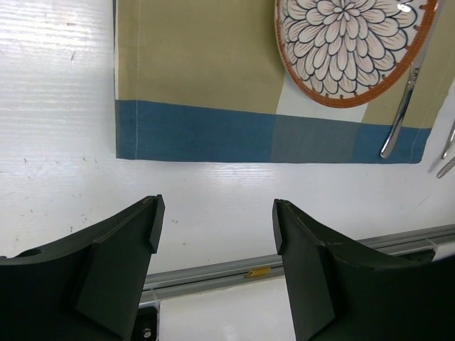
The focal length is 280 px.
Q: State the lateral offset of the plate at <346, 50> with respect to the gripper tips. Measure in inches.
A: right: 5.7 inches
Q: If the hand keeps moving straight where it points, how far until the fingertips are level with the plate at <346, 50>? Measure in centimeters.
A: 23.9 centimeters
